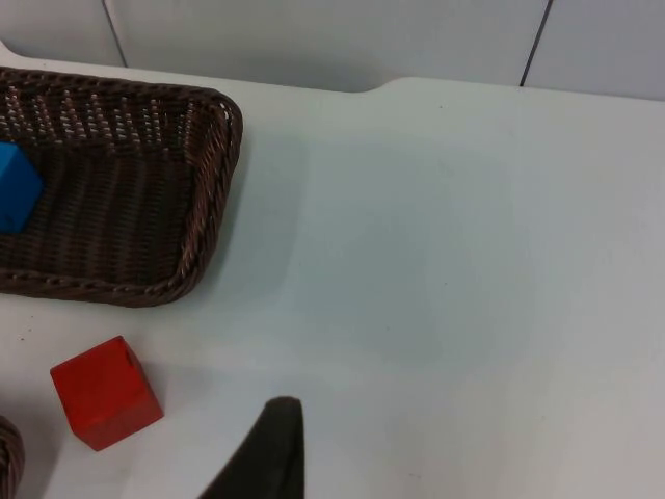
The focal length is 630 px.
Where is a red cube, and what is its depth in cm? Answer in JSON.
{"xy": [107, 391], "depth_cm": 40.6}
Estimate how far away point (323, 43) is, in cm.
59.5
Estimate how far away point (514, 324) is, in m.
0.48
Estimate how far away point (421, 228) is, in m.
0.53
